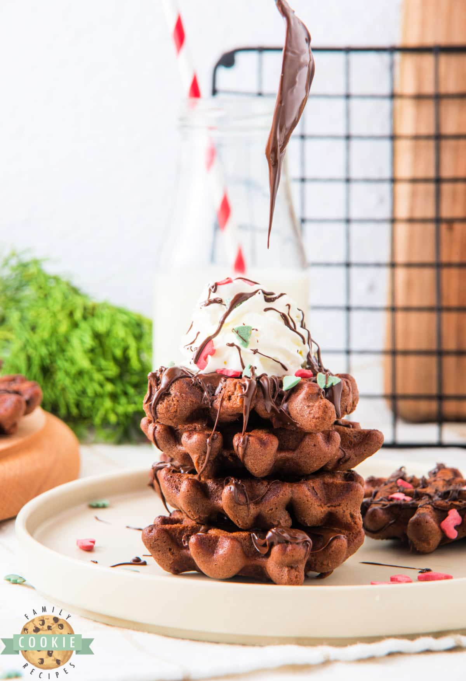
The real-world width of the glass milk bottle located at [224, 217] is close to 2.3 inches.
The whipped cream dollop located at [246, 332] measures 1.6 inches across.
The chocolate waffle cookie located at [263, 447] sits 14.0 inches from the camera.
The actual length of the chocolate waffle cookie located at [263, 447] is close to 2.8 inches.
